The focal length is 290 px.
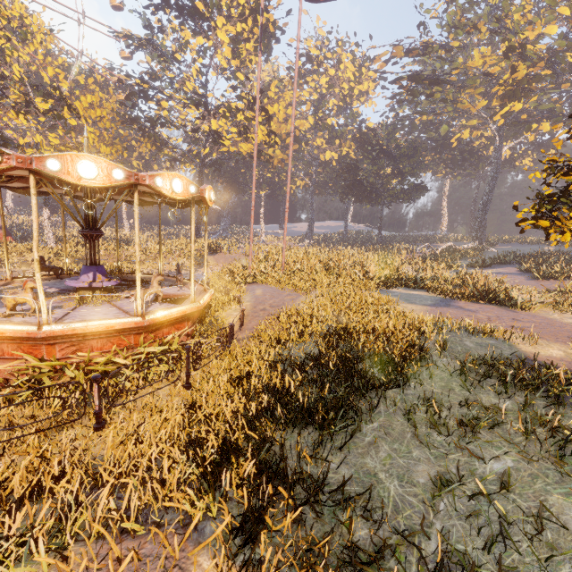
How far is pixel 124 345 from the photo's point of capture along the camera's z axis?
7.62m

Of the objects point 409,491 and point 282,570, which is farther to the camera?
point 409,491

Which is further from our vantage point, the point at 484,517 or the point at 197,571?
the point at 484,517

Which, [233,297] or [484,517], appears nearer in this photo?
[484,517]

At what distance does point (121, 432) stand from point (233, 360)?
3.28m

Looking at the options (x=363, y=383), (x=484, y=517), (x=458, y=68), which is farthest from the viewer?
(x=458, y=68)

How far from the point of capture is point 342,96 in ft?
168

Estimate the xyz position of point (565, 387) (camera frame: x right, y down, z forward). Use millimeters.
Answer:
(4826, 1753, 4941)

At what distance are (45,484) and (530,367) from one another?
29.9ft

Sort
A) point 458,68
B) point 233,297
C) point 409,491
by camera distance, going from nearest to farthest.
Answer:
1. point 409,491
2. point 233,297
3. point 458,68

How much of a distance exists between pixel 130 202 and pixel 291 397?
11.7 meters

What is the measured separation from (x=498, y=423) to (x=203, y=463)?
4541 millimetres

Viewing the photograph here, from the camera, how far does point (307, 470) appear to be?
4.08 meters

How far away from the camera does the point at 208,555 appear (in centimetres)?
291

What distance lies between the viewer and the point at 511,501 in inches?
138

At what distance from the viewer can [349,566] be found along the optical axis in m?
2.97

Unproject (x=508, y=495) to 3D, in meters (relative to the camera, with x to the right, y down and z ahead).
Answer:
(2.78, 2.62, 3.58)

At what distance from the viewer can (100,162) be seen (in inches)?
246

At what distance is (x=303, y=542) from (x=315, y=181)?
199ft

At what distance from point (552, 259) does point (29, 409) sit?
97.7ft

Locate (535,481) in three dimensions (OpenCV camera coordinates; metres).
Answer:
(3.17, 2.48, 3.63)

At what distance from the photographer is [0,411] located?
6.09 m

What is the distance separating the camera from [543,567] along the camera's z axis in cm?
276
